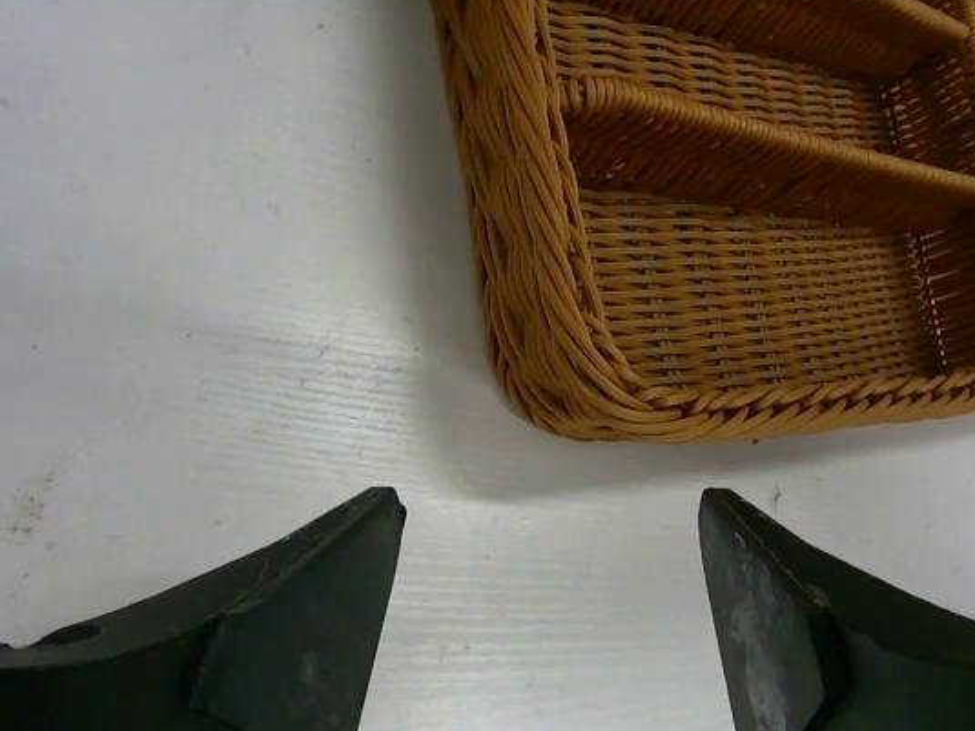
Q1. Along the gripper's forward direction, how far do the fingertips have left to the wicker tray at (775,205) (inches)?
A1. 7.5

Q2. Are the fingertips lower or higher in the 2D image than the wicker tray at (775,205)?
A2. lower

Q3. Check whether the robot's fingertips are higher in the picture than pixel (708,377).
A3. no

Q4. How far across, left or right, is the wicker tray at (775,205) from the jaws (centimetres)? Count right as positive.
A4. 9.5

